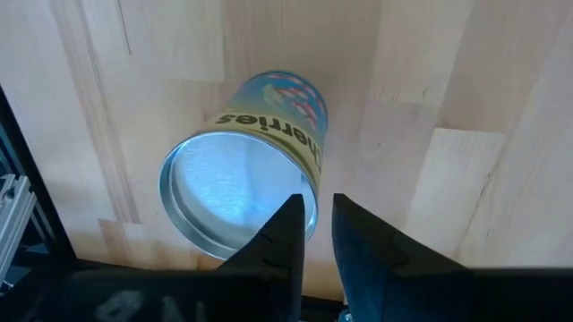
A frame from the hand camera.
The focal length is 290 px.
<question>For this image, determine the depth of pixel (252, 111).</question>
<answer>around 0.121 meters</answer>
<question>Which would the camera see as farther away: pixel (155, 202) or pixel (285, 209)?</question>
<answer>pixel (155, 202)</answer>
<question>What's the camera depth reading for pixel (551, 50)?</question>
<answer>around 0.157 meters</answer>
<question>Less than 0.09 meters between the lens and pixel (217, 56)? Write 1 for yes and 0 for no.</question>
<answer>0</answer>
